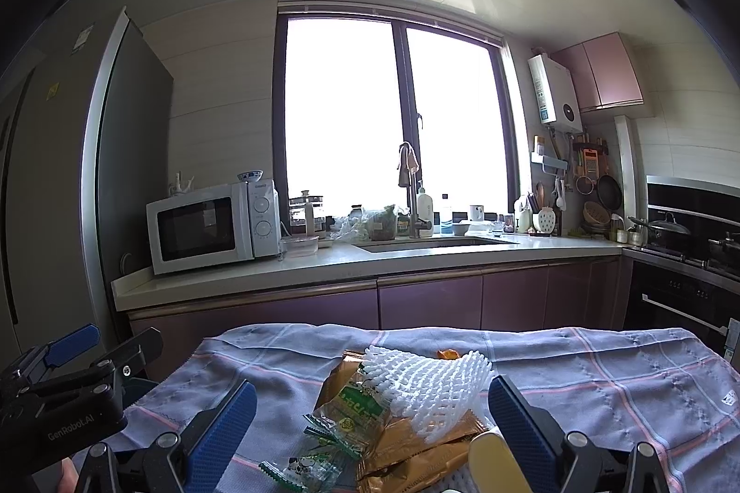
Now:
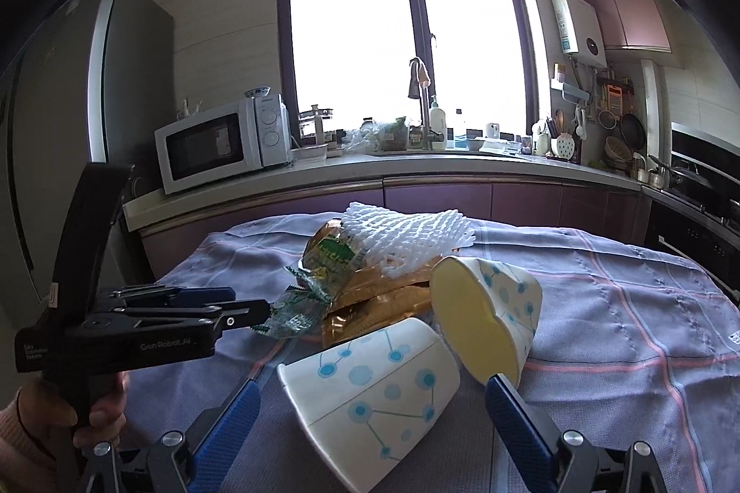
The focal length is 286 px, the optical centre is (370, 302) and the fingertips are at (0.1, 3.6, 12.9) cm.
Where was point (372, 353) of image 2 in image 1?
out of view
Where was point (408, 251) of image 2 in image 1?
[444, 415]
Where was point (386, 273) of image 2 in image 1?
[422, 438]
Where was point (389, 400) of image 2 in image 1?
out of view
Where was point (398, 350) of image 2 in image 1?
out of view
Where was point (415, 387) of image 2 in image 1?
out of view
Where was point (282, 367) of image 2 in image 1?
out of view
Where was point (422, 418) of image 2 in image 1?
out of view
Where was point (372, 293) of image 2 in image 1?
[406, 454]
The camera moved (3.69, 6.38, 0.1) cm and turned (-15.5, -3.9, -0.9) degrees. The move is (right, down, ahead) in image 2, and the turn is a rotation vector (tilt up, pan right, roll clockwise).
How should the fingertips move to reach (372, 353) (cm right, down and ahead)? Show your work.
In image 1: out of view, so can't triangulate
Depth ≈ 13.6 cm
Right of the camera = (x − centre x) × depth / focal length = (372 − 370) × 13.6 / 286 = 0.1 cm
Down from the camera = (y − centre y) × depth / focal length = (353 − 302) × 13.6 / 286 = 2.4 cm
From the fingertips = (right, down, depth) − fingertips = (0.1, 2.4, 13.6) − (0.1, 3.6, 12.9) = (0.0, -1.2, 0.7) cm
Is that point where the fingertips would close? maybe
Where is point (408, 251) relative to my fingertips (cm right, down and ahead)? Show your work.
In image 1: (444, 415)
Lens distortion: too large to triangulate
Depth ≈ 19.4 cm
Right of the camera = (x − centre x) × depth / focal length = (408 − 370) × 19.4 / 286 = 2.6 cm
Down from the camera = (y − centre y) × depth / focal length = (251 − 302) × 19.4 / 286 = -3.5 cm
From the fingertips = (right, down, depth) − fingertips = (2.6, -3.5, 19.4) − (0.1, 3.6, 12.9) = (2.5, -7.1, 6.5) cm
Is that point where the fingertips would close? no
